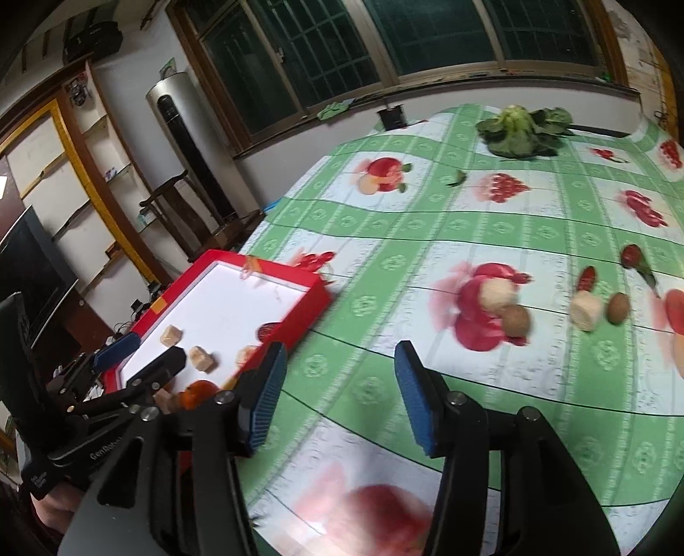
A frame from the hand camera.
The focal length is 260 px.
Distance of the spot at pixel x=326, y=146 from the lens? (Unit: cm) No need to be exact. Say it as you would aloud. one hundred forty-seven centimetres
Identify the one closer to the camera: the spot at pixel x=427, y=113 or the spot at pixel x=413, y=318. the spot at pixel x=413, y=318
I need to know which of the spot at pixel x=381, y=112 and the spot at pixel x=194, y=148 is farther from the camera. the spot at pixel x=194, y=148
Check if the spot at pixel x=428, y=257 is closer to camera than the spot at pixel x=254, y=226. yes
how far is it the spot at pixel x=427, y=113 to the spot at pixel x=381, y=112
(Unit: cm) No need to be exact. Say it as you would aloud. eighty-two centimetres
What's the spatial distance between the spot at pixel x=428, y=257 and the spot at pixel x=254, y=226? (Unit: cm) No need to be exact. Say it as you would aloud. one hundred thirty-five centimetres
